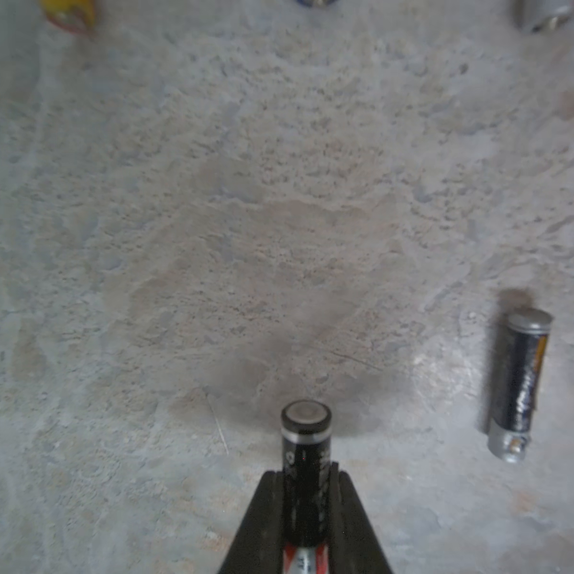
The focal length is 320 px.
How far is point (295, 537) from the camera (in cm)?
8.4
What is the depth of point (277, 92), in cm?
7.6
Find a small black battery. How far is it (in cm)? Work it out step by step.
Pixel: (527, 325)
Edge pixels: (502, 459), (531, 308)
Size in the image = √((531 - 502)² + (459 - 308)²) = 154 px
True size ≈ 4.2 cm
Depth = focal length × true size / size in the image = 320 × 4.2 / 154 = 8.7 cm
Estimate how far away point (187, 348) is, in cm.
10.1
